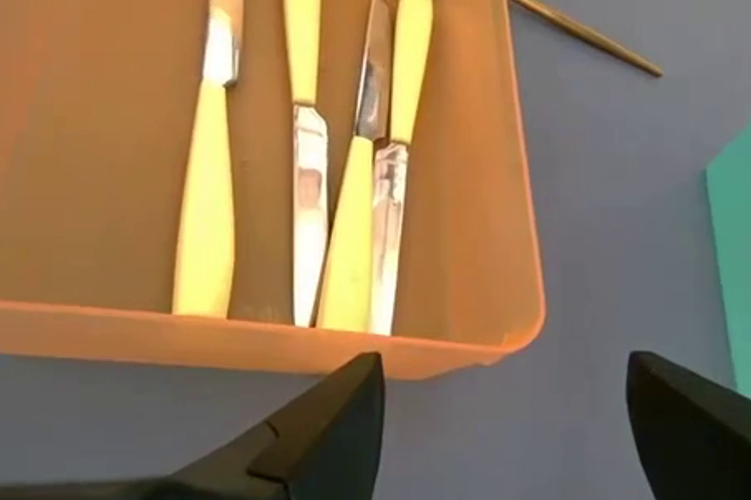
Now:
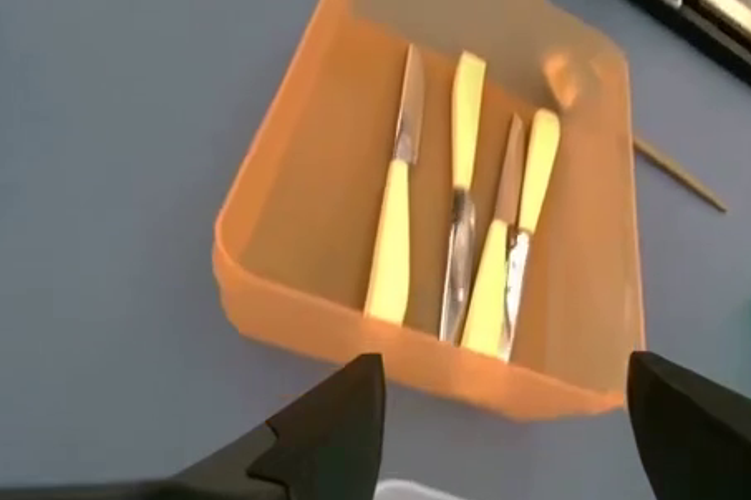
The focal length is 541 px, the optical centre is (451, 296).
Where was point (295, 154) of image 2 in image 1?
[57, 95]
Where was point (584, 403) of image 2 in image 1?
[464, 354]
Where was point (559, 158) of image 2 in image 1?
[435, 35]
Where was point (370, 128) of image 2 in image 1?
[167, 43]
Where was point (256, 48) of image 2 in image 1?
out of view
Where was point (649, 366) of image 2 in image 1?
on the gripper
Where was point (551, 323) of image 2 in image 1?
[446, 250]
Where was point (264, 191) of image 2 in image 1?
[10, 151]
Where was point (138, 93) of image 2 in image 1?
out of view
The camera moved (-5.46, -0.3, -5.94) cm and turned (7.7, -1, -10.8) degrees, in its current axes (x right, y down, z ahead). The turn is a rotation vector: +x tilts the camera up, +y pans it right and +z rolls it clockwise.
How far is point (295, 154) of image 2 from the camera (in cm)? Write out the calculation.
Same point in image 1: (57, 95)
Lens distortion: small
Without the rotation = (57, 95) rotated by (-7.7, 1, 10.8) degrees = (124, 112)
Shift in x = 124 − 295 = -171 px
Pixels from centre = 124 − 451 = -327 px
Depth = (focal length × move right − pixels from centre × move ahead) ÷ shift = (541 × (-5.46) − (-327) × (-5.94)) ÷ (-171) = (-2953.86 − 1942.38) ÷ (-171) = -4896.24 ÷ (-171) = 28.6 cm
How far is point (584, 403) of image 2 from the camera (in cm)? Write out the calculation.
Same point in image 1: (464, 354)
Lens distortion: small
Without the rotation = (464, 354) rotated by (-7.7, 1, 10.8) degrees = (456, 431)
Shift in x = 456 − 584 = -128 px
Pixels from centre = 456 − 451 = 5 px
Depth = (focal length × move right − pixels from centre × move ahead) ÷ shift = (541 × (-5.46) − 5 × (-5.94)) ÷ (-128) = (-2953.86 − (-29.7)) ÷ (-128) = -2924.16 ÷ (-128) = 22.8 cm
